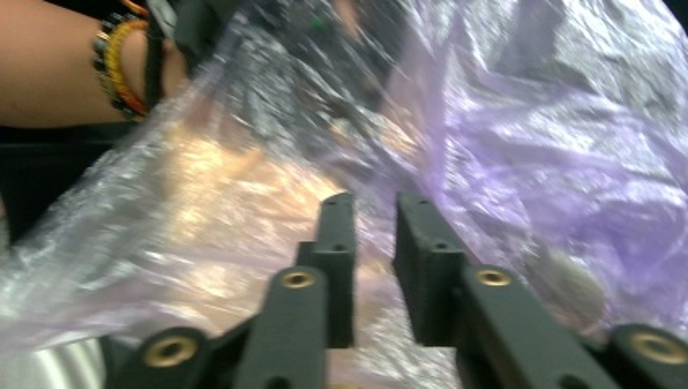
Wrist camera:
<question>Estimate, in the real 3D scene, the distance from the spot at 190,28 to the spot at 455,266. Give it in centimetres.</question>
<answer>13.2</answer>
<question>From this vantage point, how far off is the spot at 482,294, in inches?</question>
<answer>2.6</answer>
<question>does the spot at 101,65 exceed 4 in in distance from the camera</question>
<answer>Yes</answer>
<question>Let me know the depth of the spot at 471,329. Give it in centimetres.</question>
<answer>6.6</answer>
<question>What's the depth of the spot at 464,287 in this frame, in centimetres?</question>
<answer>7.0</answer>
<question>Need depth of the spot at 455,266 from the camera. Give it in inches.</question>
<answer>3.0</answer>
